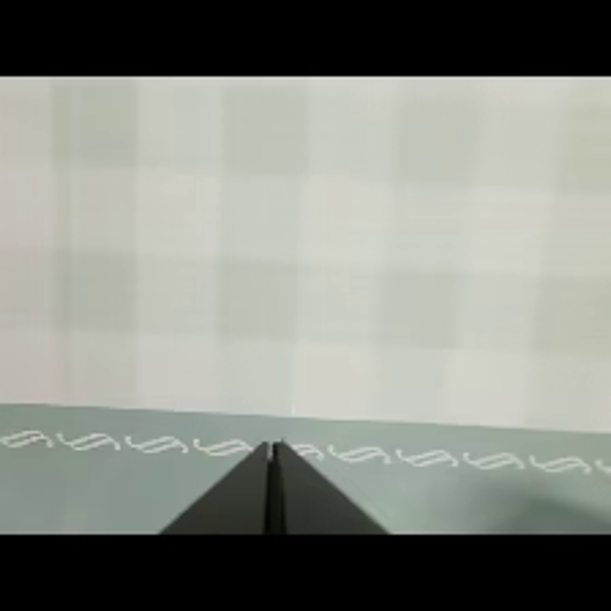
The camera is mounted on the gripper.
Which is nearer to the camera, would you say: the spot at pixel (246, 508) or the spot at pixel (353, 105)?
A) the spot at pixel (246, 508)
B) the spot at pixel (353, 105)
A
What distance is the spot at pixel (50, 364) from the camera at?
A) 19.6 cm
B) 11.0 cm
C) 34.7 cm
C
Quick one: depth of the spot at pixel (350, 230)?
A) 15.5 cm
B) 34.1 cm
B
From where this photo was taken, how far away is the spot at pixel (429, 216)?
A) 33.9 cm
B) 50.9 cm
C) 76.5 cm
A
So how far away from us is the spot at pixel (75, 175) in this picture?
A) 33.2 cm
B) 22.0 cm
A
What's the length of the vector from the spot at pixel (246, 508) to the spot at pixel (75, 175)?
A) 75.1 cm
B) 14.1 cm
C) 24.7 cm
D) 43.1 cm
C
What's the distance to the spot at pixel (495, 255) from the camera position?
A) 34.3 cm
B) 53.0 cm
A
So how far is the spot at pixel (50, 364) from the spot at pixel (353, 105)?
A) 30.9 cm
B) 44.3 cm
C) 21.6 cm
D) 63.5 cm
C
